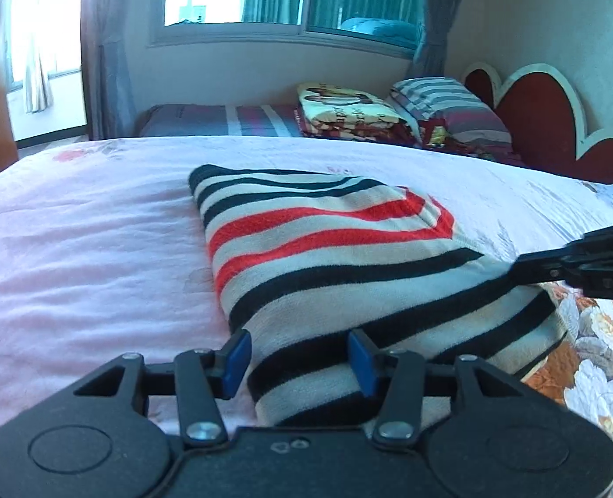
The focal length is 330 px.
The spot at pixel [546, 152] sits 1.36 m from the camera.
Seen from the camera, of the spot at pixel [300, 194] and the spot at pixel [235, 315] the further one is the spot at pixel [300, 194].
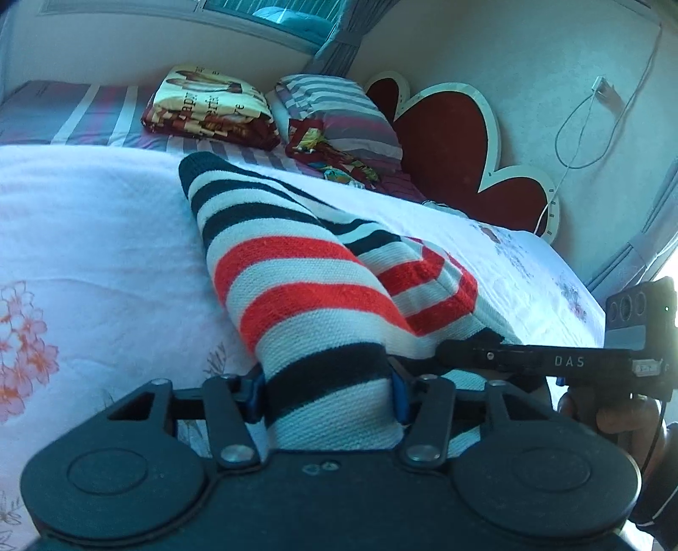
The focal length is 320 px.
The spot at pixel [177, 271] sits 0.19 m from the camera.
Seen from the camera, of the spot at pixel [118, 234] and the spot at pixel [481, 40] the further one is the spot at pixel [481, 40].
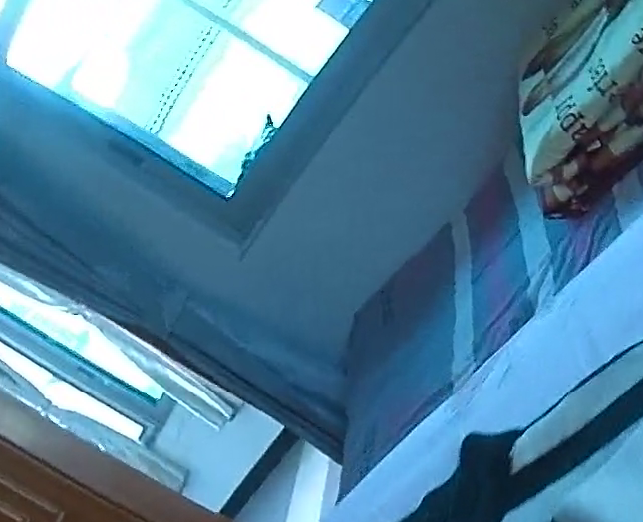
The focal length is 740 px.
The spot at pixel [331, 149] sits 1.91 m from the camera.
Seen from the camera, of the spot at pixel [526, 234] and the spot at pixel [41, 439] the further one is the spot at pixel [41, 439].
